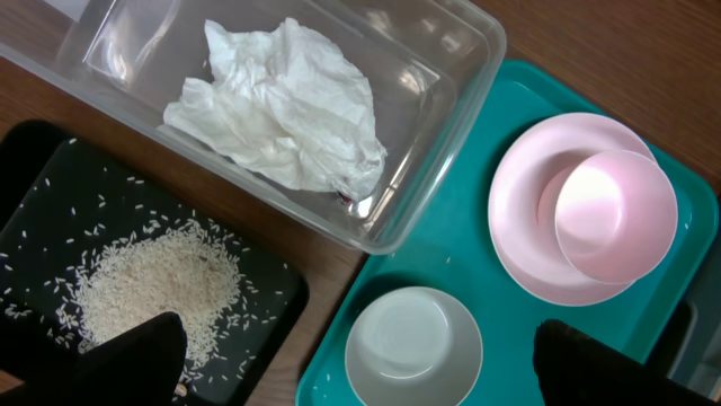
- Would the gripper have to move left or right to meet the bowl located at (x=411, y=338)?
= right
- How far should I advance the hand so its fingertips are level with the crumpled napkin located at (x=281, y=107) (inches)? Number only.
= 8.6
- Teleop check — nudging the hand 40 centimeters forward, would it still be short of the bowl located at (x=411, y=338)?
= no
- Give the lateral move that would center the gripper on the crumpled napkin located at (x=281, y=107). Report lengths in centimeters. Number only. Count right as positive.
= -6.3
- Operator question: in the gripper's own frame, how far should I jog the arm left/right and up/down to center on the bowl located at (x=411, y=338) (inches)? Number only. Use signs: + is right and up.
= (1.9, -8.0)
